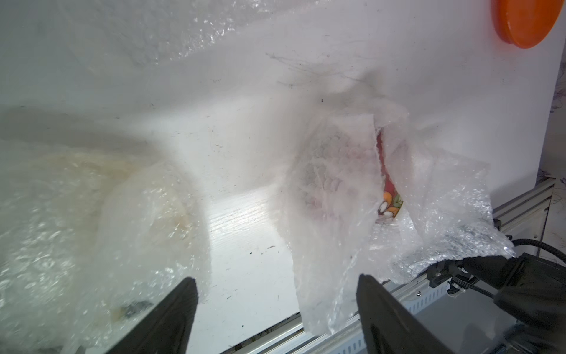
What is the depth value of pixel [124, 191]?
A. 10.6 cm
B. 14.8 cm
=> B.
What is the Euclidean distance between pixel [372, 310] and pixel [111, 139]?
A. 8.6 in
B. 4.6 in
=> A.
